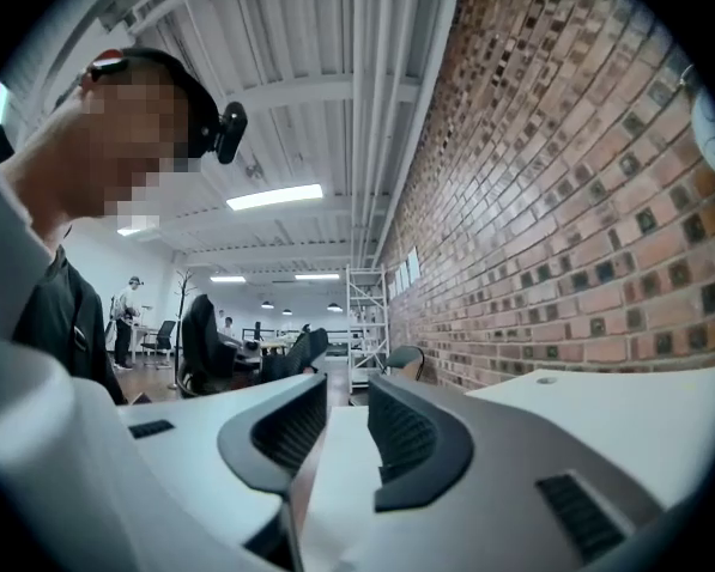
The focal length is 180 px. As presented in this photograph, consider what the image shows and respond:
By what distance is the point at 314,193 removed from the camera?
1846 mm

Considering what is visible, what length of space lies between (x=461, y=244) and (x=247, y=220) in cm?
310.5

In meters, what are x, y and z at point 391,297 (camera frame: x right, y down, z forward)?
(0.489, 0.166, 2.618)

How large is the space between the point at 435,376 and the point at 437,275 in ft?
2.320

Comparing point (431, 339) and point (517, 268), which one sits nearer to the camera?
point (517, 268)

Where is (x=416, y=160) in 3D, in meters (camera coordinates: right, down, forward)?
(0.515, -1.076, 1.343)

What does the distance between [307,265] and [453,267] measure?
409.0cm

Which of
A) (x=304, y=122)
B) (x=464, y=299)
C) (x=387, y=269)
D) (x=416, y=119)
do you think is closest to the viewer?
(x=464, y=299)

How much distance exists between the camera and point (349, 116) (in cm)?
144.6

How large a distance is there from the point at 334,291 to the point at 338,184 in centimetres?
286.2

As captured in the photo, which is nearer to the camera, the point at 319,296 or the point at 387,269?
the point at 387,269

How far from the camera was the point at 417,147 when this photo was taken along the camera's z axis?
1272mm

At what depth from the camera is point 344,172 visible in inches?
87.49

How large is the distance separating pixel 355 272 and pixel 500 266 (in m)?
2.464

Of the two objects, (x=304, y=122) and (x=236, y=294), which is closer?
(x=304, y=122)

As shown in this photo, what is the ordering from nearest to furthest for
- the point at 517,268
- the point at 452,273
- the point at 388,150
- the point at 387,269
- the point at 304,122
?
the point at 517,268
the point at 452,273
the point at 304,122
the point at 388,150
the point at 387,269

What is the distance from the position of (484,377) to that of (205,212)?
4.294 metres

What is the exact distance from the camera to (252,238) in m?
3.675

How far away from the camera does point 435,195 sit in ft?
3.637

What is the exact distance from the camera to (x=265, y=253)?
4.060 meters

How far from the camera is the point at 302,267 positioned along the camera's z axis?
461.2 cm

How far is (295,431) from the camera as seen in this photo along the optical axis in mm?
69

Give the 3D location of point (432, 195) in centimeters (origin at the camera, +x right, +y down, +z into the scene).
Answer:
(53.3, -63.1, 114.5)
